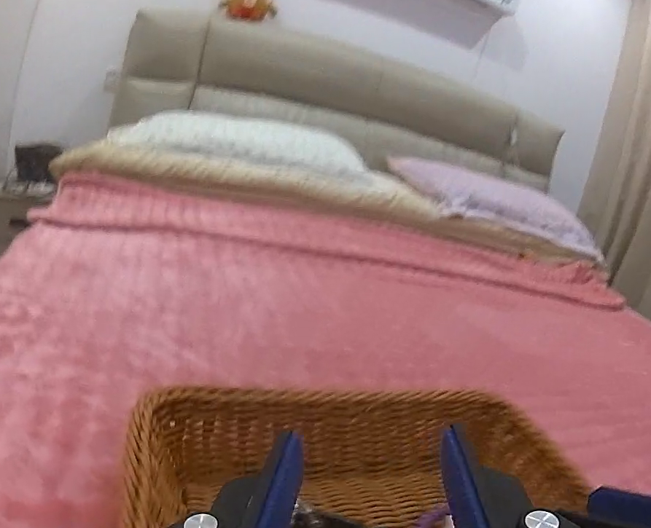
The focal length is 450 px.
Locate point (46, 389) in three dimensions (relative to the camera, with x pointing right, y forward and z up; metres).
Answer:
(-0.237, 0.312, -0.094)

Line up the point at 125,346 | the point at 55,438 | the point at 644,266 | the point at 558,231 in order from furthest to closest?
1. the point at 644,266
2. the point at 558,231
3. the point at 125,346
4. the point at 55,438

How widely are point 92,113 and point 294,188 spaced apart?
3.609 feet

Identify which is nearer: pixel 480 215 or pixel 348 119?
pixel 480 215

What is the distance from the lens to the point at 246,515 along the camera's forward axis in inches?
3.10

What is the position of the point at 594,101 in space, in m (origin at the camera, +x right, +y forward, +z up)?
(1.443, 2.055, 0.964)

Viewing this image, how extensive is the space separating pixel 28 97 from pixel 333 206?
1.441 m

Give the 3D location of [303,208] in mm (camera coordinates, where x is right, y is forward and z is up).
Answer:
(-55, 1102, 137)

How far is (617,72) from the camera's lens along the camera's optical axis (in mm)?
2004

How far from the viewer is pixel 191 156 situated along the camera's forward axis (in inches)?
40.86

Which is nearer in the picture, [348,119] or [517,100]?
[348,119]

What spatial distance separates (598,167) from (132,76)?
2302 millimetres

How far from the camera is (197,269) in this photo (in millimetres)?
674

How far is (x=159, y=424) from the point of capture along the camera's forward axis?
247 mm

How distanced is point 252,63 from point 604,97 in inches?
74.84

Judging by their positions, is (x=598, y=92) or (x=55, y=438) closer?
(x=55, y=438)

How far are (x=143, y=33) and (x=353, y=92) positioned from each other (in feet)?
2.682

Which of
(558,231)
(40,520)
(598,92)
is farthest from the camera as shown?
(598,92)

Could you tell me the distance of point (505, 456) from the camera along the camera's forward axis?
0.308 m

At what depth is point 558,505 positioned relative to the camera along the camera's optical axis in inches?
9.78

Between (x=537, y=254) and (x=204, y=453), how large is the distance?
1.307 meters

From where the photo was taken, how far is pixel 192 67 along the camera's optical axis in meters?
1.457

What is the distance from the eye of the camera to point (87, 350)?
0.386 m
